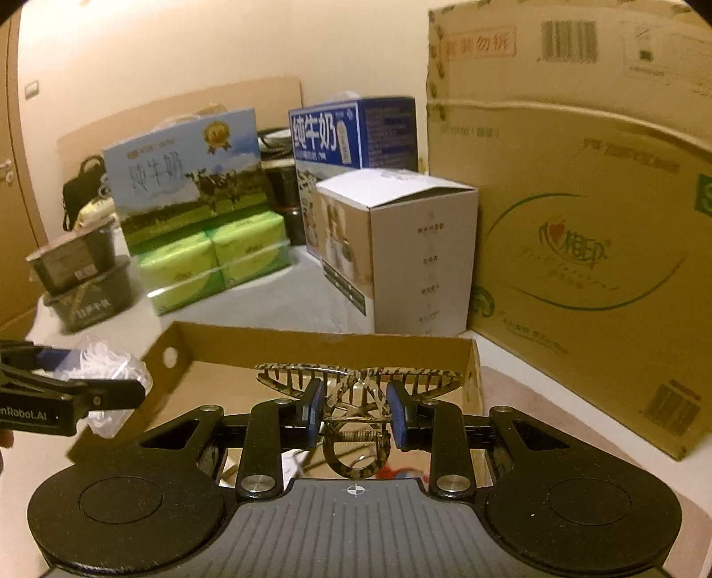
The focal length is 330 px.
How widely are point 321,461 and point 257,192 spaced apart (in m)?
0.475

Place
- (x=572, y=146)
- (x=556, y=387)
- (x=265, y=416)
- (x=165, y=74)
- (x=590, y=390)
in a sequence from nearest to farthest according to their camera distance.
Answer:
(x=265, y=416) → (x=572, y=146) → (x=590, y=390) → (x=556, y=387) → (x=165, y=74)

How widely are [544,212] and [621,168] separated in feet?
0.298

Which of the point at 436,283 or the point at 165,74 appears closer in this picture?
the point at 436,283

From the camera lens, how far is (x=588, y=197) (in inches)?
8.52

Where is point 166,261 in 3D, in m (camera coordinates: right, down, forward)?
(-0.298, -0.073, 0.463)

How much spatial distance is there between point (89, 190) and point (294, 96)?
1168mm

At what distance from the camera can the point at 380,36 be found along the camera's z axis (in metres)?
0.977

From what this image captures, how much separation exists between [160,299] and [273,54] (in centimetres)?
163.8

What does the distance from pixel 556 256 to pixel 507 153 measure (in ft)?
0.353

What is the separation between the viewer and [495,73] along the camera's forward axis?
24.0 centimetres

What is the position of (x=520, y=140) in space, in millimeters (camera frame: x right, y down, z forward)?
(151, -154, 251)

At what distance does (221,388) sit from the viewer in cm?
34.8

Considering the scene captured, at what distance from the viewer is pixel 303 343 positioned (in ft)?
1.090

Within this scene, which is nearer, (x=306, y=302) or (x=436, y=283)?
(x=436, y=283)

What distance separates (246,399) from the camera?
0.335m

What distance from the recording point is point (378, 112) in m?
0.358

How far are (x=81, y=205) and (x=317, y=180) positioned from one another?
1.299 meters

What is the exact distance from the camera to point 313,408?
0.101m

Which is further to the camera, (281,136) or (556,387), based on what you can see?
(281,136)

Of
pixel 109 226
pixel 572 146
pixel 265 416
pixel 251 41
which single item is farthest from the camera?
pixel 251 41

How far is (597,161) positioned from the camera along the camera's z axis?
195mm

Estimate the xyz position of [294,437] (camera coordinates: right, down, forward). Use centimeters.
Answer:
(-1.8, 3.8, 9.1)
